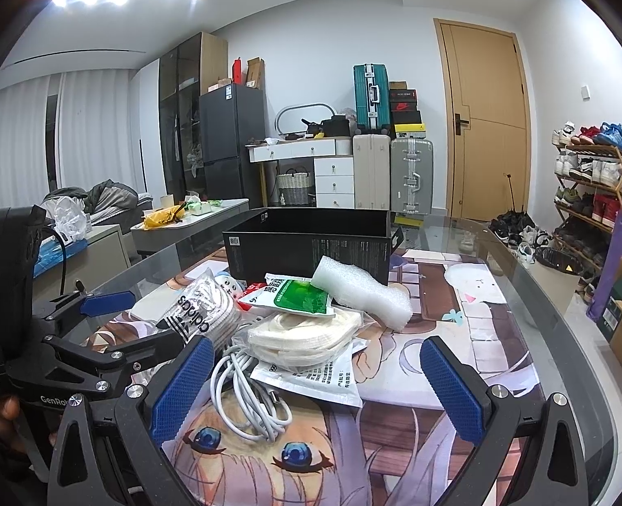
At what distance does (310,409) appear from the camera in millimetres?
138

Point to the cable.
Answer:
(244, 390)

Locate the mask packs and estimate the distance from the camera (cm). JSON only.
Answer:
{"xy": [306, 337], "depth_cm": 14.4}

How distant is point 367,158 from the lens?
189.3cm

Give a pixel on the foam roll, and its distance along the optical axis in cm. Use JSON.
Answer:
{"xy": [363, 292], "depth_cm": 20.1}

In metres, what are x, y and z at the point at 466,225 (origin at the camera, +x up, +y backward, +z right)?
(0.077, -0.551, 0.396)

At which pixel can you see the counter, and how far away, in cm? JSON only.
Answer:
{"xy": [522, 345], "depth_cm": 15.6}

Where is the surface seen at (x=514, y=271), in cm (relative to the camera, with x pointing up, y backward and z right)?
(-2.3, -29.4, 31.6)

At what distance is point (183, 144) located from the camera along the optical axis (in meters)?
2.507

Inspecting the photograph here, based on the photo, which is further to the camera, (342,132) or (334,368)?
(342,132)

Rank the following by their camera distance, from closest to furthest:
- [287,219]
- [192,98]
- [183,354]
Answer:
[183,354] → [287,219] → [192,98]

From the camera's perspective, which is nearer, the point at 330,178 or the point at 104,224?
the point at 104,224

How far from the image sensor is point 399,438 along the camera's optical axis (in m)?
0.111

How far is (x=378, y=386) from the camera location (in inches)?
5.96

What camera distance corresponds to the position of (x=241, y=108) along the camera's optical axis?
6.970 ft

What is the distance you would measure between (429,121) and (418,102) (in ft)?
0.705

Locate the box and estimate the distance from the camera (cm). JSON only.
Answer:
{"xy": [310, 247], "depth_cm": 23.8}

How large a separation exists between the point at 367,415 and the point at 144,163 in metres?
3.726

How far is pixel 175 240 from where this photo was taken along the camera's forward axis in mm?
1102

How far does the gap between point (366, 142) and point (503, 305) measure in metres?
1.895

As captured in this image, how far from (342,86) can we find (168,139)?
2107 mm

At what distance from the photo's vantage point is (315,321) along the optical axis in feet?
0.548
